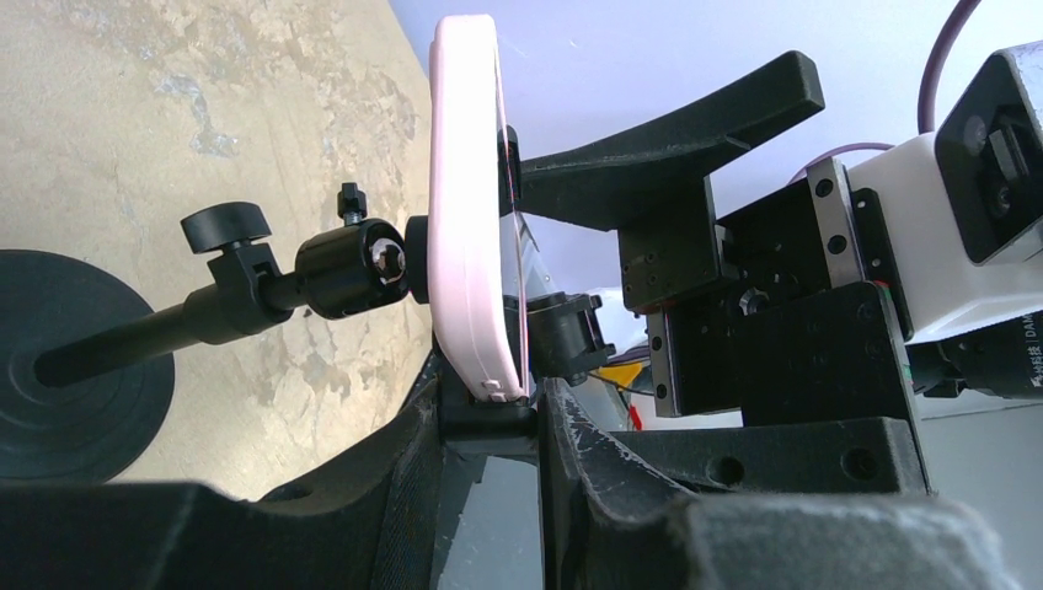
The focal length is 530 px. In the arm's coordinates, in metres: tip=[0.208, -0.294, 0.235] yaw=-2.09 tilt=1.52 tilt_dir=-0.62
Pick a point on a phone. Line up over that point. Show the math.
Phone: pixel (467, 209)
Spot straight below the gripper: (70, 496)
Error right in the image ≈ -0.063 m, ignoring height (the point only appears right of the landing spot because of the viewpoint)
Error up in the image ≈ 0.000 m
Image right, in the arm's axes = (cos(yaw), sin(yaw)) = (cos(-2.09), sin(-2.09)) = (-0.496, -0.868)
Image up, in the arm's axes = (-sin(yaw), cos(yaw)) = (0.868, -0.496)
Move = error right × image right + error up × image up = -0.063 × (-0.496, -0.868) + 0.000 × (0.868, -0.496) = (0.031, 0.055) m
Goal = tip + move = (0.208, -0.294) + (0.031, 0.055) = (0.239, -0.239) m
Length of the move = √(0.031² + 0.055²) = 0.063 m
Lined up before moving (within 0.02 m)? 0.063 ≥ 0.02, so no
